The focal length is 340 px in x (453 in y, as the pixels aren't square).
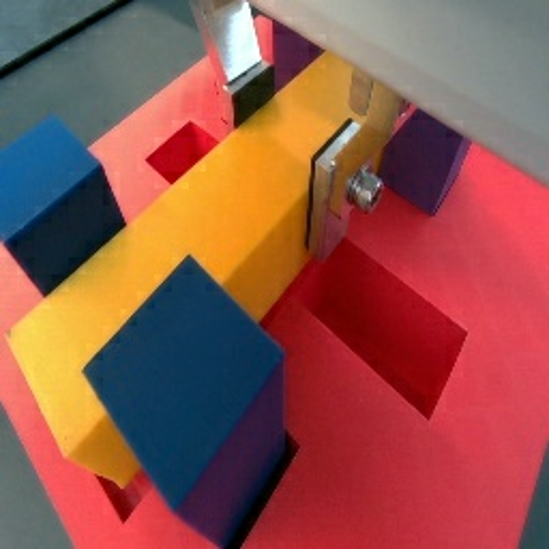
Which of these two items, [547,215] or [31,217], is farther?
[547,215]

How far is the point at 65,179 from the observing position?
9.3 cm

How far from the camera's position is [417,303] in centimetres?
14.1

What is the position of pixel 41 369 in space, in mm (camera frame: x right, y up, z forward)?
(-57, -18, 84)

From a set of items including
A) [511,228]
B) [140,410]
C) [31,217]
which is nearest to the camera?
[140,410]

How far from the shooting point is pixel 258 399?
66mm

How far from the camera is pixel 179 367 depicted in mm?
66

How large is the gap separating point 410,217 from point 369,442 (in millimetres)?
83

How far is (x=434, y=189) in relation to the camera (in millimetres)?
149

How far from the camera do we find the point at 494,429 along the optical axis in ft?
0.370

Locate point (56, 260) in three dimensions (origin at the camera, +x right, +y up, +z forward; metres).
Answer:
(-0.061, 0.003, 0.096)

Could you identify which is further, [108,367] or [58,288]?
[58,288]

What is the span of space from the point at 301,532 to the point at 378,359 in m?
0.091

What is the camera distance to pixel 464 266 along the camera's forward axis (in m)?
0.143

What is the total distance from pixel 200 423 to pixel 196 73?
0.199 meters

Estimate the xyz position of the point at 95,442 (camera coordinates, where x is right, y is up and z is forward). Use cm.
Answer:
(-4.3, -3.1, 8.2)

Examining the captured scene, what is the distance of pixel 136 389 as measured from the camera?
0.211 feet

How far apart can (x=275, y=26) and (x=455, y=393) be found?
0.148 m

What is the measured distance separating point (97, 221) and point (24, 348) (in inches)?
1.28

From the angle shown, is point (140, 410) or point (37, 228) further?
point (37, 228)

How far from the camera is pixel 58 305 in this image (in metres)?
0.092

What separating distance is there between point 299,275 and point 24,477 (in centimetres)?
15.4

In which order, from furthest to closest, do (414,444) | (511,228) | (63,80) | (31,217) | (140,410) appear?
1. (63,80)
2. (511,228)
3. (414,444)
4. (31,217)
5. (140,410)
